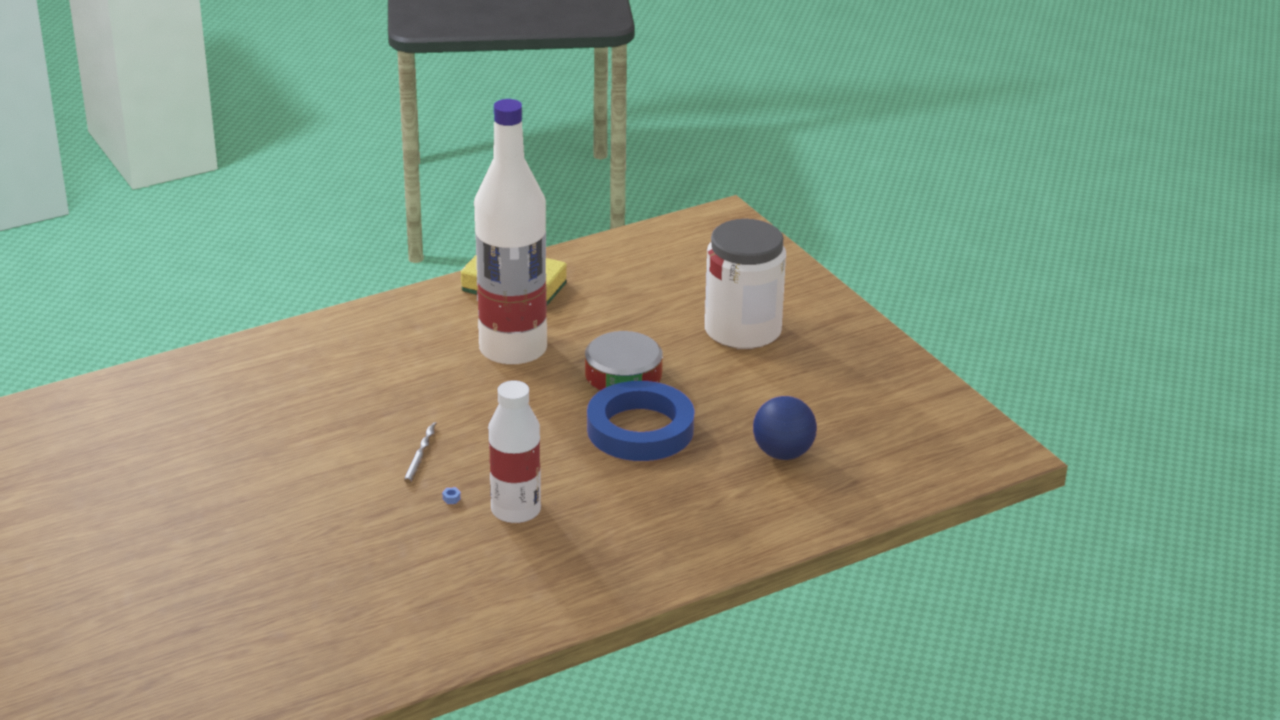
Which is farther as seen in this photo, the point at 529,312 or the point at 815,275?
the point at 815,275

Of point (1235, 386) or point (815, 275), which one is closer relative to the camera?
point (815, 275)

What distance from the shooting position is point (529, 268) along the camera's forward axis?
2343 millimetres

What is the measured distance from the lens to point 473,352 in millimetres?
2422

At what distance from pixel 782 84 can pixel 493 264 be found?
2.460 meters

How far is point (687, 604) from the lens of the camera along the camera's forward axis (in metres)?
2.068

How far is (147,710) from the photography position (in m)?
1.933

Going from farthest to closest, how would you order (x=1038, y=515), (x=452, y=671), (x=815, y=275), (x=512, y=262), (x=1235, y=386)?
(x=1235, y=386) → (x=1038, y=515) → (x=815, y=275) → (x=512, y=262) → (x=452, y=671)

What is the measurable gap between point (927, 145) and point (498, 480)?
2.508m

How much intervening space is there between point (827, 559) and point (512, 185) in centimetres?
52.2

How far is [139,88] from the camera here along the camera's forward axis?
13.672 feet

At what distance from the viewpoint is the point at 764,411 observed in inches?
87.95

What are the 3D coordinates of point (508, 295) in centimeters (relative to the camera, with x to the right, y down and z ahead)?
(-14.3, -7.0, 235.4)

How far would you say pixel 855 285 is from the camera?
401.2cm

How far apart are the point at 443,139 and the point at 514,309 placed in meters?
2.158

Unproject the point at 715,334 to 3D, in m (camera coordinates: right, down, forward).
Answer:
(0.085, -0.029, 2.435)

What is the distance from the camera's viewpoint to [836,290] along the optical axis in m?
2.543
